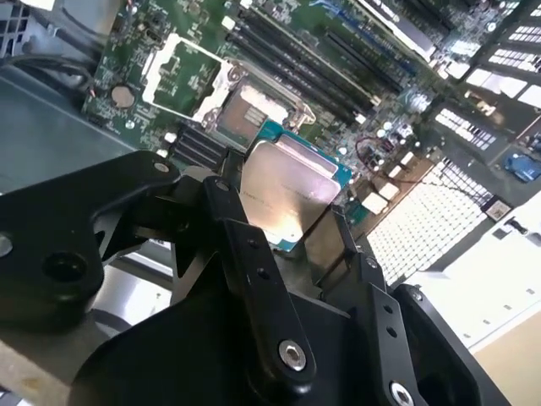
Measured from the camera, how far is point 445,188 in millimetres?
289

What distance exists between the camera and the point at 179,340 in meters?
0.064

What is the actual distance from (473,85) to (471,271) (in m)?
0.169

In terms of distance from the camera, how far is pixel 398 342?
80mm

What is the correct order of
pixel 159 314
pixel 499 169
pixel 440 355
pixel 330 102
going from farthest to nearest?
pixel 330 102
pixel 499 169
pixel 440 355
pixel 159 314

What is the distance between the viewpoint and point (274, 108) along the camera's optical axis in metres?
0.321

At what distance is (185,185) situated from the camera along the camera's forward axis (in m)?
0.109

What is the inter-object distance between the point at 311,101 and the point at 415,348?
0.856ft

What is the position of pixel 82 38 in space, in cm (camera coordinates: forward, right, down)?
(30.2, -17.1, -15.0)

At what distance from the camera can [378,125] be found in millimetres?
332

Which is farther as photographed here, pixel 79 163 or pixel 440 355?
pixel 79 163

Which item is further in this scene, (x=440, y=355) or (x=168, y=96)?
(x=168, y=96)

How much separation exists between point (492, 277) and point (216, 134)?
1.440 ft

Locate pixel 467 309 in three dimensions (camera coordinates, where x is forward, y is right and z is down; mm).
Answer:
(513, 306, 167)

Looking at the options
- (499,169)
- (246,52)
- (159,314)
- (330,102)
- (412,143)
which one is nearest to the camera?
(159,314)

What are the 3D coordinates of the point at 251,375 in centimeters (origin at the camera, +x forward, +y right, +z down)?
(6.1, -0.3, 3.2)

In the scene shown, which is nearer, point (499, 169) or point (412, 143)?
point (499, 169)

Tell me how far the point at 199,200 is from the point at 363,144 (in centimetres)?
27.0

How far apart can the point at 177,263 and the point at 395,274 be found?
0.795ft

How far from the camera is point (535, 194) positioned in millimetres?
209

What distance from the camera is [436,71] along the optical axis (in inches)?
9.65

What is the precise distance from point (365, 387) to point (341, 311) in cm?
2.4

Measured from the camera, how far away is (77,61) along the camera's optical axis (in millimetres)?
312
